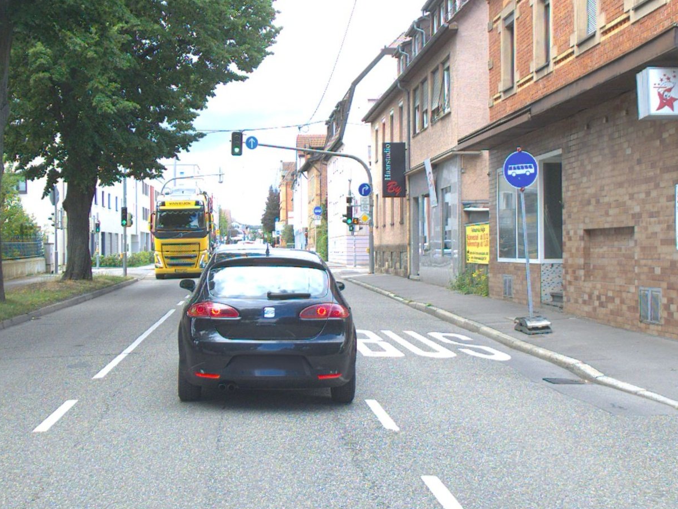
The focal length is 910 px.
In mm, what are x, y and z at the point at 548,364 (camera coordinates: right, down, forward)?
(2793, 1402, 12361)

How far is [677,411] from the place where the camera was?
8844 millimetres

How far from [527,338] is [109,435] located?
882cm

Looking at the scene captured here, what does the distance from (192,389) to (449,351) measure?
19.4ft

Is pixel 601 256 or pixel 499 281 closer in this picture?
pixel 601 256

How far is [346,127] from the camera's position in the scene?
57.5 m

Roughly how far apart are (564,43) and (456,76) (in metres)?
9.09

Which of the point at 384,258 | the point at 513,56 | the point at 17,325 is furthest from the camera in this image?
the point at 384,258

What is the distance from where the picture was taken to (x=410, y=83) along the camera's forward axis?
34602 millimetres

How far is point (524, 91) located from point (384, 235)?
69.6ft

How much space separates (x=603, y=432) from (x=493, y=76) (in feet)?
54.6

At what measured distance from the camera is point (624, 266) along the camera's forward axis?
51.7ft

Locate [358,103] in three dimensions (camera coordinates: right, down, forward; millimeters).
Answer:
(1199, -9119, 57634)

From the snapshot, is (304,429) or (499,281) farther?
(499,281)

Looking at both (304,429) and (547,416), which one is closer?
(304,429)

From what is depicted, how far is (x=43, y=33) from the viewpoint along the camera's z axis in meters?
20.0

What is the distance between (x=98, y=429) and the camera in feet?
24.5

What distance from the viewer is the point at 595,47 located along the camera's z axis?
16.5 m

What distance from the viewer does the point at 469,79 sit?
88.7 feet

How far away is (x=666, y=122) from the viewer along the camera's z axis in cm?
1386

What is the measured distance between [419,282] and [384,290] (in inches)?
142

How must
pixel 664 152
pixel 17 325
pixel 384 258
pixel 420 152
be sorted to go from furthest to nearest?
pixel 384 258
pixel 420 152
pixel 17 325
pixel 664 152

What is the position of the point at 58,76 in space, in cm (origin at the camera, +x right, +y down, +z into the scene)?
(-797, -484, 2521)
